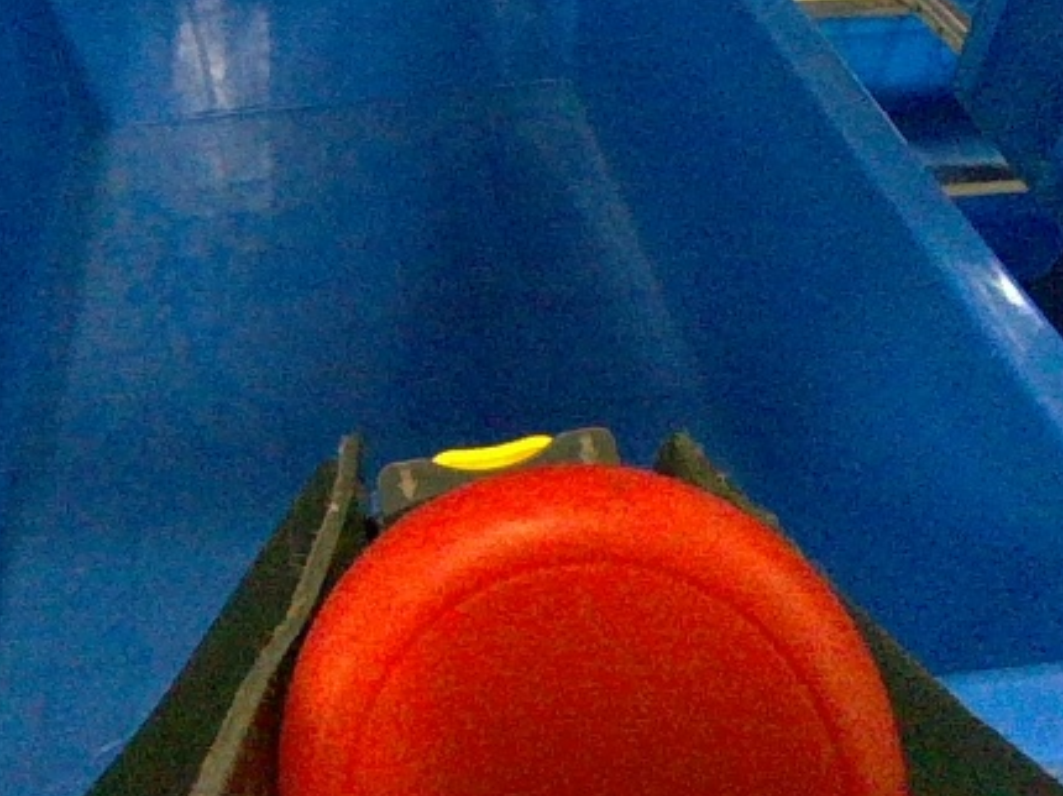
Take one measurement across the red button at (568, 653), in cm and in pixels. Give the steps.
Real span ~ 3.6 cm
Opposite edges: (300, 653), (868, 653)
Apparent span = 868 - 300 = 568 px
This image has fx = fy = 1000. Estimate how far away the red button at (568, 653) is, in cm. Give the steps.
Depth = focal length * real span / apparent span = 1000 * 3.6 / 568 = 6.3 cm
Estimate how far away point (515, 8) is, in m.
0.598
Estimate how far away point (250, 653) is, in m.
0.067
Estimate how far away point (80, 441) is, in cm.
45.0
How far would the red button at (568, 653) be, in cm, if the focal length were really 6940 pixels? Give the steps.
Depth = focal length * real span / apparent span = 6940 * 3.6 / 568 = 44.0 cm
